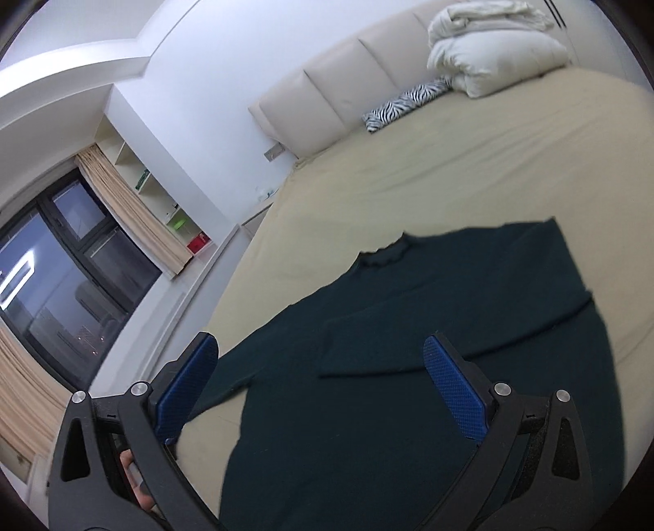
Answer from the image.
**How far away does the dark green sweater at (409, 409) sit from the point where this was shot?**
21.0 cm from the camera.

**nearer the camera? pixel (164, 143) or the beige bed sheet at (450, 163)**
The beige bed sheet at (450, 163) is the nearer one.

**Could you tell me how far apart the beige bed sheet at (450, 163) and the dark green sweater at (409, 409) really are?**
Roughly 49.7 cm.

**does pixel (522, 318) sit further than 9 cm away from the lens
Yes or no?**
Yes

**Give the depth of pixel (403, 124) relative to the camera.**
The camera is 94.4 cm from pixel (403, 124).

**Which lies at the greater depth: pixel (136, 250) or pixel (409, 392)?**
Pixel (136, 250) is farther.

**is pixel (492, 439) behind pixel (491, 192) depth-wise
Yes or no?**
No

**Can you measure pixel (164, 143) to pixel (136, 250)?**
~103.4 cm

